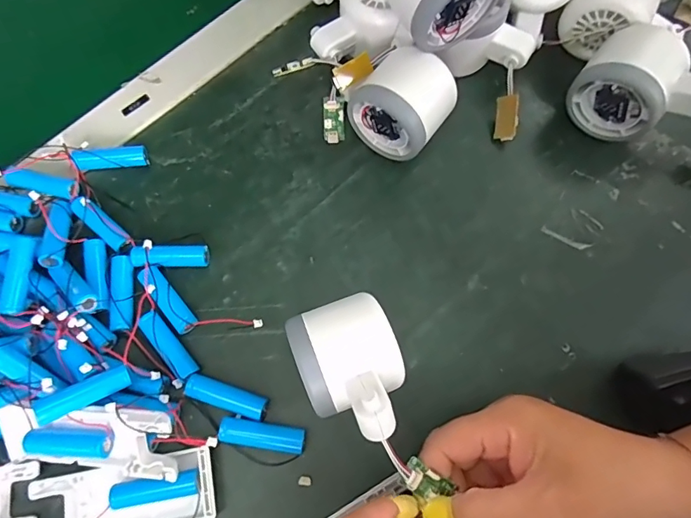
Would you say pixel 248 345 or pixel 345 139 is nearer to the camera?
pixel 248 345

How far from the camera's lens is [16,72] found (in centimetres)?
41.5

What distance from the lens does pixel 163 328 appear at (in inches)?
11.65

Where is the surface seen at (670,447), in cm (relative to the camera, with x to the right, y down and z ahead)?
(15.2, 8.9, 22.7)

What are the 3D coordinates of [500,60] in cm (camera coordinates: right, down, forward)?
(11.2, -14.4, 34.5)

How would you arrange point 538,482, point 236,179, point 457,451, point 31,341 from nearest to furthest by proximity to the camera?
point 538,482, point 457,451, point 31,341, point 236,179

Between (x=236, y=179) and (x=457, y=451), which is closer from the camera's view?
(x=457, y=451)

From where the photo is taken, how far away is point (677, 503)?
0.209 m

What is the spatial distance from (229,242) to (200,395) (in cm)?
10.5

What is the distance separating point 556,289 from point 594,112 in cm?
13.2

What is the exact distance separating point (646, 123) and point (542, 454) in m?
0.230

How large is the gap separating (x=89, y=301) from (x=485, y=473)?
0.830ft

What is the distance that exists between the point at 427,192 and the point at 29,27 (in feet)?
1.310

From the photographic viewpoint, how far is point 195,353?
300mm

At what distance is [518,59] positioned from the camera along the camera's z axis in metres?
0.337

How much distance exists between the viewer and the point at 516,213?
13.04 inches

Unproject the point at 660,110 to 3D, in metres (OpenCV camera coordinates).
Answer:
(0.198, -0.094, 0.303)

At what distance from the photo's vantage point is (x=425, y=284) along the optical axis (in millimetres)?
315

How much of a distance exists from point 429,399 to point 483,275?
0.090 metres

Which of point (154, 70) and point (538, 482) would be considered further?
point (154, 70)

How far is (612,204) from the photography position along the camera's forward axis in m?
0.333

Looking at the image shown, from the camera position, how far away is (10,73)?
41.2 centimetres

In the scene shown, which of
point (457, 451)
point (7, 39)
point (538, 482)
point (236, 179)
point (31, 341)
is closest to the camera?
point (538, 482)
